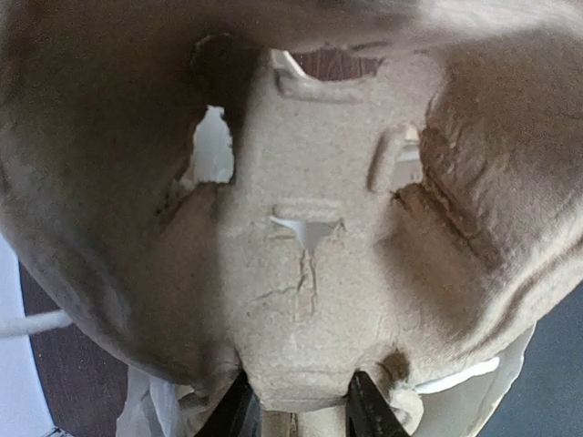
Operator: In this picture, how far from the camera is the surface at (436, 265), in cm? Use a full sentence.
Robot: The surface at (436, 265) is at a depth of 7.2 centimetres.
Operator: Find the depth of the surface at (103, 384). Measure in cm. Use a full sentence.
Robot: Along the camera's viewing axis, the surface at (103, 384) is 41.3 centimetres out.
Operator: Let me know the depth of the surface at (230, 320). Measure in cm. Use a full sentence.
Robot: In camera coordinates, the surface at (230, 320) has a depth of 8.0 centimetres.
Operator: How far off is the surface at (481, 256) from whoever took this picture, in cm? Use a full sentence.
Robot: The depth at the surface at (481, 256) is 6.2 centimetres.
